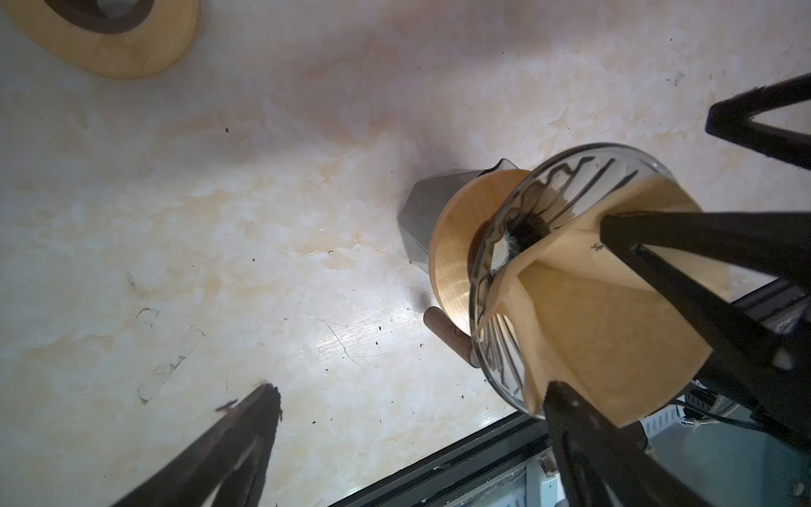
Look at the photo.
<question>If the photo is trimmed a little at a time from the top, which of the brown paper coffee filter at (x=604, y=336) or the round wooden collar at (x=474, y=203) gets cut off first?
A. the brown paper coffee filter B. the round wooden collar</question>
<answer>B. the round wooden collar</answer>
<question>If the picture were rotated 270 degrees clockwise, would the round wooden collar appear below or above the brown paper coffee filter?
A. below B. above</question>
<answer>A. below</answer>
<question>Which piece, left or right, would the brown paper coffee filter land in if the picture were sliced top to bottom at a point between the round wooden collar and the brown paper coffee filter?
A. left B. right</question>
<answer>B. right</answer>
